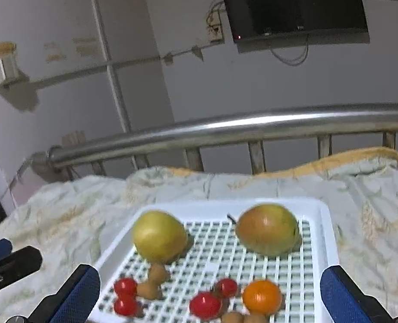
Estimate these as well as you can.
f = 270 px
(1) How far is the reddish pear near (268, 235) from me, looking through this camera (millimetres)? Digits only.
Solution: 297
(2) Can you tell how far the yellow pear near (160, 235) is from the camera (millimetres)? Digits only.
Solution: 332
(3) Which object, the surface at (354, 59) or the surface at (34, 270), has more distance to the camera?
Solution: surface at (354, 59)
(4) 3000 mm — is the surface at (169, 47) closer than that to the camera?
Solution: yes
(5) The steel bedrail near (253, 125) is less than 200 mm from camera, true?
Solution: no
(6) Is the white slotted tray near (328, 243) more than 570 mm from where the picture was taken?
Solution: no
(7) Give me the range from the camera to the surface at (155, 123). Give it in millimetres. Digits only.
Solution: 1527
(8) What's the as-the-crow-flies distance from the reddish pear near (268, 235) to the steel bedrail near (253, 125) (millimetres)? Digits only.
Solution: 267
